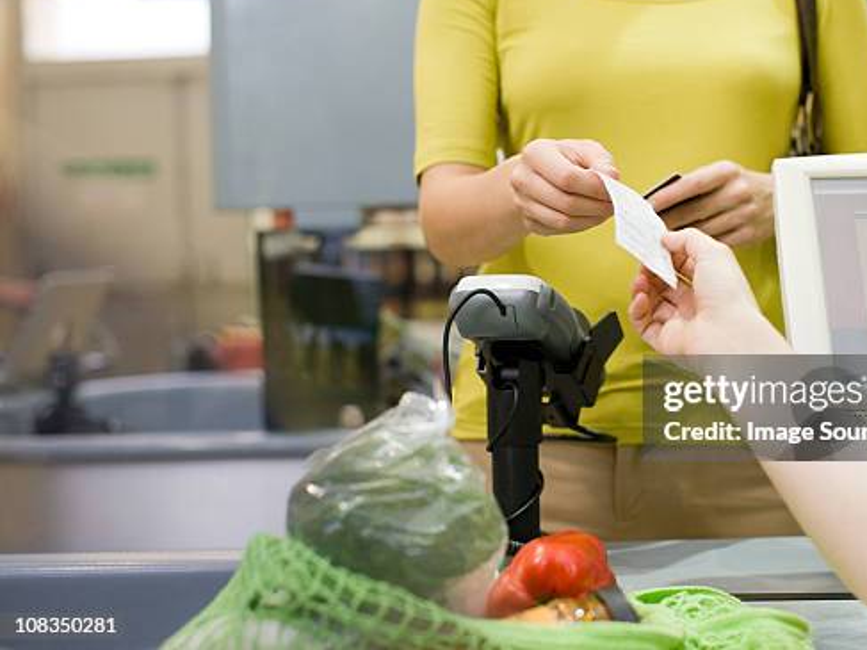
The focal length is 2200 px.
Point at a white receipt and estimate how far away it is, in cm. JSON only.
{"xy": [640, 230], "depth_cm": 174.3}
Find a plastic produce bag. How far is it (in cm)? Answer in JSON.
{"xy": [403, 508], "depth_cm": 149.8}
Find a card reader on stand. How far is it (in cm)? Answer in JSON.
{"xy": [531, 378], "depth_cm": 190.0}
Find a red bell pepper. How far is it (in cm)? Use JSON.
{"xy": [550, 572], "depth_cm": 161.0}
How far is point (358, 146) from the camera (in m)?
4.053
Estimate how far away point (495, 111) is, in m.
2.331
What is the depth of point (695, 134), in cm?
227.5
